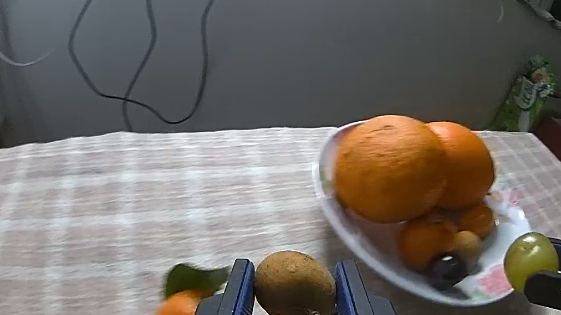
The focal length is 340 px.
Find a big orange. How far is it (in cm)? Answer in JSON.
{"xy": [389, 176], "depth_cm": 17.9}
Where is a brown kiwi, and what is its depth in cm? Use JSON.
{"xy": [296, 292], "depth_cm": 10.8}
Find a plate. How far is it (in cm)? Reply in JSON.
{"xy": [500, 199], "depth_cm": 25.0}
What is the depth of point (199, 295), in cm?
14.4
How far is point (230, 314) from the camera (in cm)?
8.7
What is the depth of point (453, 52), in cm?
65.7
